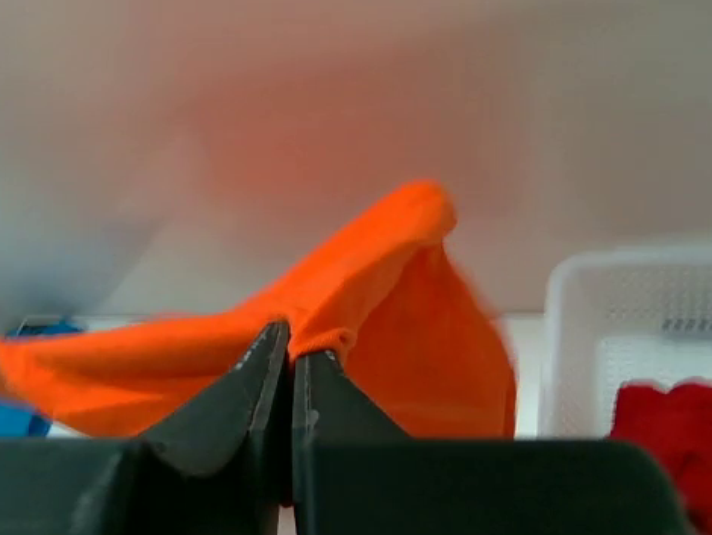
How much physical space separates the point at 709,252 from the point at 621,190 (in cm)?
10.7

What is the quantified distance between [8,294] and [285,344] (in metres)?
0.967

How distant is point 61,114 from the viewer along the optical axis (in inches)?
22.52

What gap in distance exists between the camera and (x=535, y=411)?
24.35 inches

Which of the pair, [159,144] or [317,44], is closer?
[317,44]

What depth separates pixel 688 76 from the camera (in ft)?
1.428

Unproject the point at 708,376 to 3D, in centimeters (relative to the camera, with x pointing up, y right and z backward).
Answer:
(-10.5, 33.7, -58.3)

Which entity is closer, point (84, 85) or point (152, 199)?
point (84, 85)

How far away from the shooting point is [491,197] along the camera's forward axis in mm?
561

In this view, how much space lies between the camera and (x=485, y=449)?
0.035 metres

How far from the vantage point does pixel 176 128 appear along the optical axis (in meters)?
0.558

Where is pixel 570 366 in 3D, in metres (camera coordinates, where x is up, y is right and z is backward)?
(-0.093, 0.200, -0.566)

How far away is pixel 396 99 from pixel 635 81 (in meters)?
0.177

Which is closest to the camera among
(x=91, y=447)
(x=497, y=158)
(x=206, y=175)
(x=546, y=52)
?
(x=91, y=447)

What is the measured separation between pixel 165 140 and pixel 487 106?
0.305 m

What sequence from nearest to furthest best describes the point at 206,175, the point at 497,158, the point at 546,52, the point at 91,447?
the point at 91,447 → the point at 546,52 → the point at 497,158 → the point at 206,175

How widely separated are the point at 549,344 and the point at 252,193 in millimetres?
327

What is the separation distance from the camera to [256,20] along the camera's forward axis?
17.83 inches

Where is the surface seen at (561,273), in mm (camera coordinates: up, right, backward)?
(-6, 200, -591)

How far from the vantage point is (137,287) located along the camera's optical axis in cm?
82.7

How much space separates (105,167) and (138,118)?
0.099 meters

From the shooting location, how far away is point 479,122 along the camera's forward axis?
49.6 cm

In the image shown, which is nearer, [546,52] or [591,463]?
[591,463]
